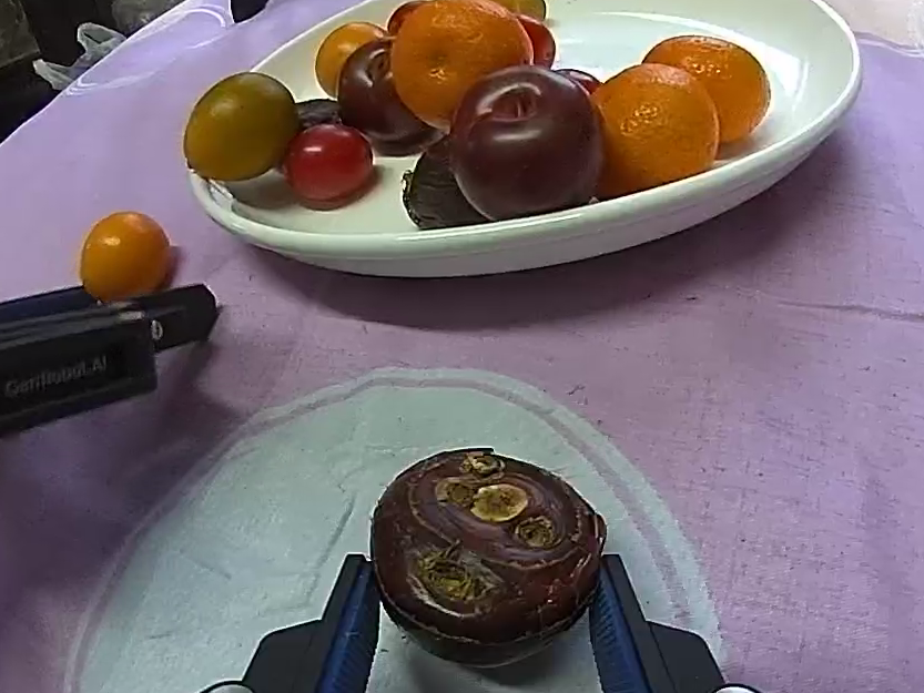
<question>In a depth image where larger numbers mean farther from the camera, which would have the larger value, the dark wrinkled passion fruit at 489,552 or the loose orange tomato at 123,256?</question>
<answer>The loose orange tomato</answer>
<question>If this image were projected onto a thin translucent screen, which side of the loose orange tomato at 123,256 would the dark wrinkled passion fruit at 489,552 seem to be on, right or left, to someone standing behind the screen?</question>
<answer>Left</answer>
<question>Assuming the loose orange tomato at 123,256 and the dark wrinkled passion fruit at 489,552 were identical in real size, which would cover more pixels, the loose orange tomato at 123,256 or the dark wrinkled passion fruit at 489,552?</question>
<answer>The dark wrinkled passion fruit</answer>
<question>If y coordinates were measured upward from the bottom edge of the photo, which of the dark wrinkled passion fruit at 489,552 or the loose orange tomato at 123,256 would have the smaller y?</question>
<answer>The dark wrinkled passion fruit</answer>
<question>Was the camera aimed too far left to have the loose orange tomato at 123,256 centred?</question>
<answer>No</answer>
